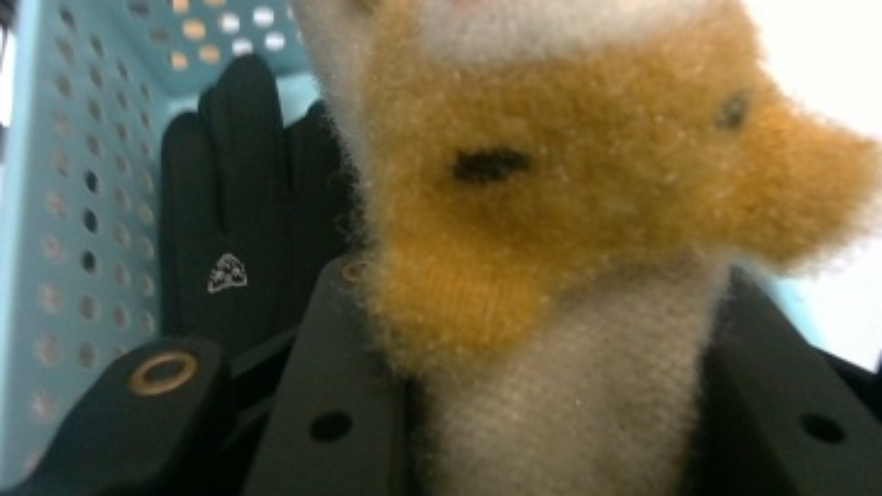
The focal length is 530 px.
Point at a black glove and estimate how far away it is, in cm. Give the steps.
Pixel: (238, 230)
Edges: (163, 210), (348, 217)
Size in pixels = sqrt((348 - 163)**2 + (217 - 210)**2) = 185 px
Actual size ~ 7.3 cm
Depth = focal length * actual size / size in pixels = 530 * 7.3 / 185 = 20.9 cm
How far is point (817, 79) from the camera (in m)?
0.271
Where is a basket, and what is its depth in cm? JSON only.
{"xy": [64, 194], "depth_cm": 16.7}
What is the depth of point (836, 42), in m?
0.281
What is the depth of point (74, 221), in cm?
16.8
